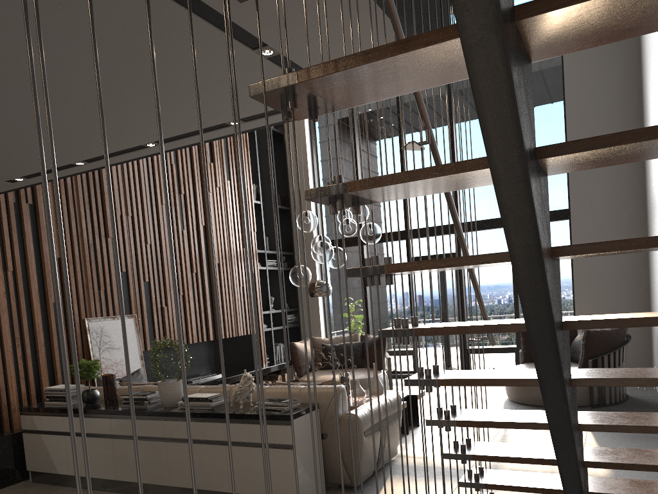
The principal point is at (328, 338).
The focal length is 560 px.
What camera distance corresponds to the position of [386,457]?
15.3 ft

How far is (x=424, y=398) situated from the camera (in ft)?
25.3

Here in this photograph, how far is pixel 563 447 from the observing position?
2072mm

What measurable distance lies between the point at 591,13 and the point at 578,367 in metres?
5.94

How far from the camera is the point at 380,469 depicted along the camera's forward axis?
471 centimetres

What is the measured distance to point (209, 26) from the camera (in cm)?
239

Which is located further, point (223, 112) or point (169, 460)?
point (169, 460)

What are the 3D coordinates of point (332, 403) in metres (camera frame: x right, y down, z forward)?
(0.03, 0.47, 4.09)

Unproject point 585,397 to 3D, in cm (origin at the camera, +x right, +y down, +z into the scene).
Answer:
(290, 66, 637)

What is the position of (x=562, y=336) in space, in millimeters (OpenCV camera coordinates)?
(728, -8, 1753)

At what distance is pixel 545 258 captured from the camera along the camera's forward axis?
1.42m

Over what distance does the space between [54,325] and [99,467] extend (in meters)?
1.80

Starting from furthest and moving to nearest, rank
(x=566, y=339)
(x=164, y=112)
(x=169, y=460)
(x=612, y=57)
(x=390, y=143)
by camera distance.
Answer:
(x=390, y=143) > (x=612, y=57) > (x=169, y=460) > (x=164, y=112) > (x=566, y=339)

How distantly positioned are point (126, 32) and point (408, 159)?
7.67 meters

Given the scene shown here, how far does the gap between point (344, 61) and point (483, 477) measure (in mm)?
2350

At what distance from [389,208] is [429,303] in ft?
84.6

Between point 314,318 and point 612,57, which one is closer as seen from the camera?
point 612,57

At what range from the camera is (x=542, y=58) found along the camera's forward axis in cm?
129

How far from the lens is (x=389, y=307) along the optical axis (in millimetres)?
9944

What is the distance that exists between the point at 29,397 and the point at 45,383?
0.20 metres

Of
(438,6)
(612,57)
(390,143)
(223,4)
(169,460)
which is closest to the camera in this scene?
(223,4)

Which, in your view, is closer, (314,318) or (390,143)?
(390,143)

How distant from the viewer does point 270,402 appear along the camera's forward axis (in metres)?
4.00
